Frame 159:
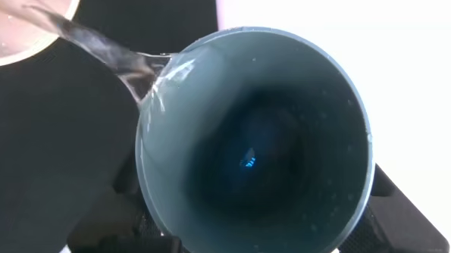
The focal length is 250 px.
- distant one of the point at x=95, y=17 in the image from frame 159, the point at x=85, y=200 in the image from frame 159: The point at x=85, y=200 in the image from frame 159.
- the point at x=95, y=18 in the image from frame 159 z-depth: 0.233 m.
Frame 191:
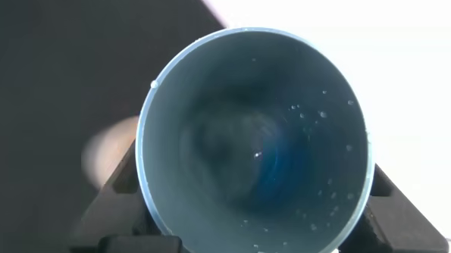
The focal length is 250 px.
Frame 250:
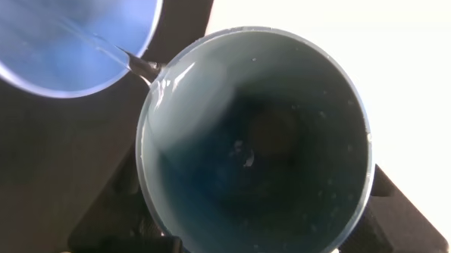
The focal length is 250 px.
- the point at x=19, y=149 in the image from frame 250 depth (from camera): 0.204 m.
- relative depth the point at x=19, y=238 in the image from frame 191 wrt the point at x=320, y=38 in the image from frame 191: -0.210 m.
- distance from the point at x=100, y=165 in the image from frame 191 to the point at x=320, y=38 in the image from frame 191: 0.404 m.
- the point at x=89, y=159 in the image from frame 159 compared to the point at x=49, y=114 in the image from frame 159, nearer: The point at x=49, y=114 in the image from frame 159.
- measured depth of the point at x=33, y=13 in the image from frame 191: 0.244 m.
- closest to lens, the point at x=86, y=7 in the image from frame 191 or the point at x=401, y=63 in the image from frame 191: The point at x=86, y=7 in the image from frame 191.
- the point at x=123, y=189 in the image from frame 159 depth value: 0.082 m.
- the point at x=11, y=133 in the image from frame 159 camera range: 0.215 m.
